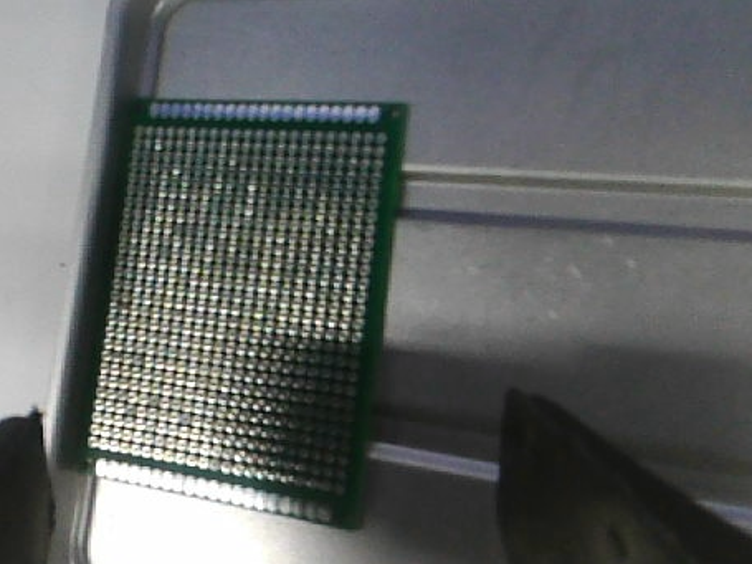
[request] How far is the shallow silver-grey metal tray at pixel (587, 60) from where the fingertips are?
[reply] 0.093 meters in a straight line.
